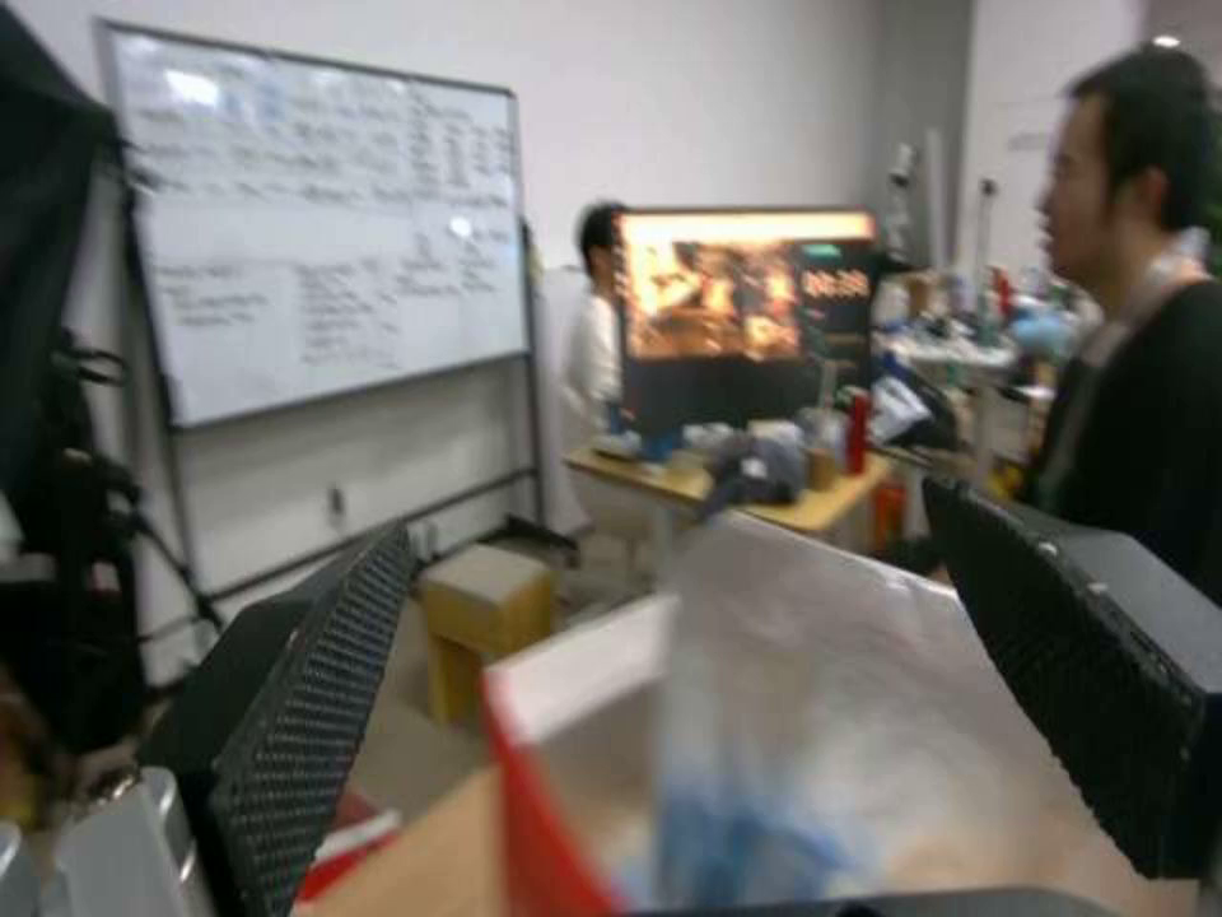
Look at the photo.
Q: Estimate the actual length of the whiteboard.
a. 147 cm
b. 319 cm
A: a.
Q: If I'm looking through this camera, how far away is the whiteboard?
a. 120 cm
b. 65 cm
c. 222 cm
d. 409 cm
A: c.
